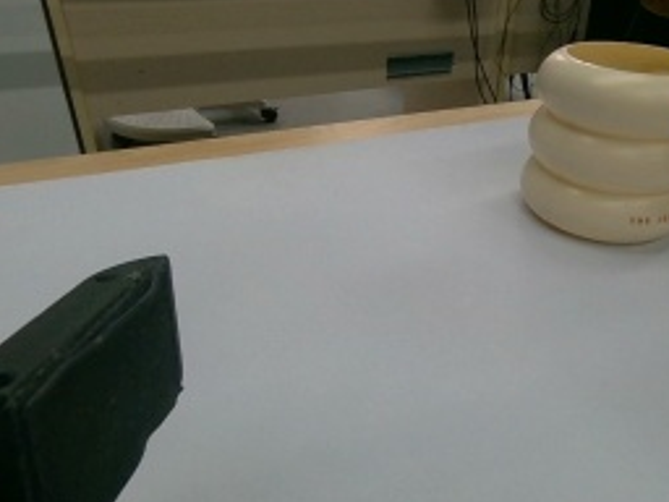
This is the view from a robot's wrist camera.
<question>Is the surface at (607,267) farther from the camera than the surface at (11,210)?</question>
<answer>no</answer>
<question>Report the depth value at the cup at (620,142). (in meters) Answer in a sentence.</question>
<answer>The picture puts the cup at (620,142) at a depth of 0.292 meters.</answer>
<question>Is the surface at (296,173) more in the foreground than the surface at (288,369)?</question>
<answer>no</answer>
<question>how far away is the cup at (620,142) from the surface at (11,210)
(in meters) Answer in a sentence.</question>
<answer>The vector from the surface at (11,210) to the cup at (620,142) has a length of 0.362 meters.</answer>
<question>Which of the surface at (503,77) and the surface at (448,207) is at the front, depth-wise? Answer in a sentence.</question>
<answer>Depth-wise, of the surface at (503,77) and the surface at (448,207), the nearer is the surface at (448,207).</answer>
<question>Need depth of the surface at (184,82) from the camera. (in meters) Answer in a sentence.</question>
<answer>The picture puts the surface at (184,82) at a depth of 1.415 meters.</answer>
